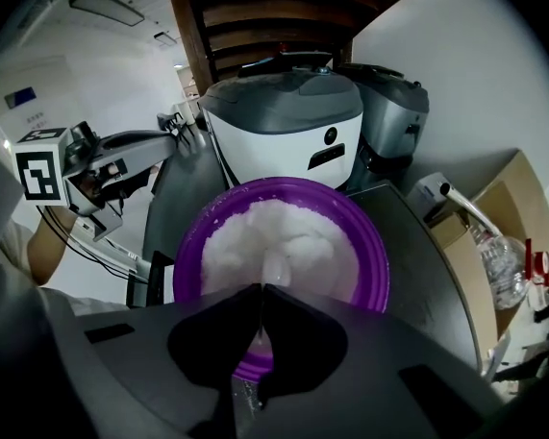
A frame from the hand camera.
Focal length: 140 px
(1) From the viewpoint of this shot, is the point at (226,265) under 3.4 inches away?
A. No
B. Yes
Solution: A
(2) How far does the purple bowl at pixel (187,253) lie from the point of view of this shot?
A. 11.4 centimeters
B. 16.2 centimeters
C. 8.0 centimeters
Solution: A
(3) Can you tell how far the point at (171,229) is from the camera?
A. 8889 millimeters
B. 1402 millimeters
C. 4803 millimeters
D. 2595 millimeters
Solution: B
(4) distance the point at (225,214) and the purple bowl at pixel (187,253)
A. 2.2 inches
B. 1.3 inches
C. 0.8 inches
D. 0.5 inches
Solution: A
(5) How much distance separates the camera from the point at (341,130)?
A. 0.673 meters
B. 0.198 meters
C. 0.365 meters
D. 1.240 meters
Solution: C
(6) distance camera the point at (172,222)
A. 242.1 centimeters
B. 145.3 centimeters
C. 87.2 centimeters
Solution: B
